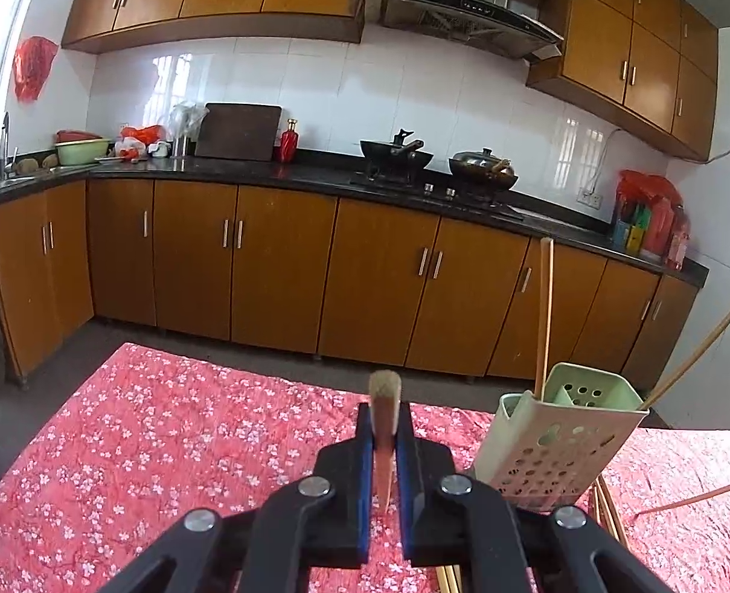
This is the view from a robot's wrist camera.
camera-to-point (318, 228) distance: 1.3 m.
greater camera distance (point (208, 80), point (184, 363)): Point (208, 80).
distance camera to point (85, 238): 1.3 m.
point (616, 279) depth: 1.4 m.
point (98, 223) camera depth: 1.3 m.
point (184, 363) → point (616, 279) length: 1.7 m.
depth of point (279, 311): 1.5 m.
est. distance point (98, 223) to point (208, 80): 0.9 m.
